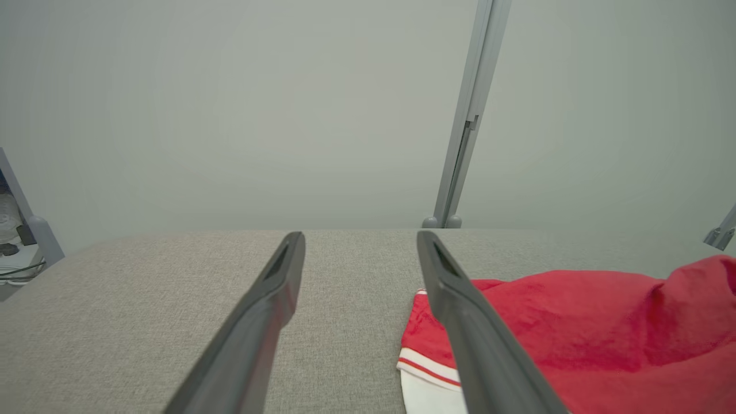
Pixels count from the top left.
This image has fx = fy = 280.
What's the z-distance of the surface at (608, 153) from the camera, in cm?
Its depth is about 72.5 cm.
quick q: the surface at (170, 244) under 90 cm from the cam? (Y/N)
Y
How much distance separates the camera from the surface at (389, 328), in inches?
Close to 9.9 in.
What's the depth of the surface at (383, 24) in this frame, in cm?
The depth is 53.6 cm.
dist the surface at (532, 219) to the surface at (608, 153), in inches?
It's about 10.0 in.
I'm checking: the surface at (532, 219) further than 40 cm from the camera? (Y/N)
Y
